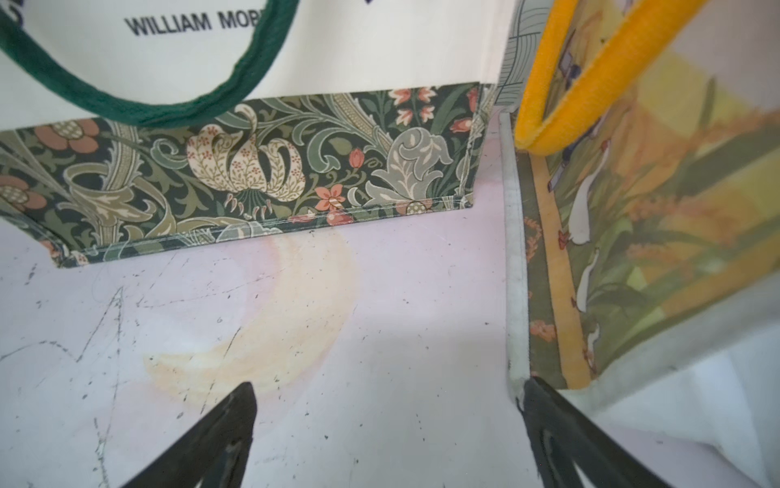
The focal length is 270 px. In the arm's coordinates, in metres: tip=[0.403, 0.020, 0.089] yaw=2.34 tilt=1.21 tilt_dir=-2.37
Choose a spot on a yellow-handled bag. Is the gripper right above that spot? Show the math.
Yellow-handled bag: at (653, 212)
Going straight down, the gripper lands at: (386, 435)
Offset right in the picture ≈ 0.107 m
Offset up in the picture ≈ 0.055 m
Picture right, in the arm's axes = (cos(yaw), sin(yaw)) = (cos(2.34), sin(2.34)) = (-0.696, 0.718)
Picture up, in the arm's axes = (-sin(yaw), cos(yaw)) = (-0.718, -0.696)
Move = offset right × picture right + offset up × picture up = 0.107 × (-0.696, 0.718) + 0.055 × (-0.718, -0.696) = (-0.114, 0.039) m
Goal = tip + move = (0.403, 0.020) + (-0.114, 0.039) = (0.289, 0.059) m
Length of the move = √((-0.114)² + 0.039²) = 0.120 m
Lined up (within 0.02 m)? 0.120 ≥ 0.02, so no
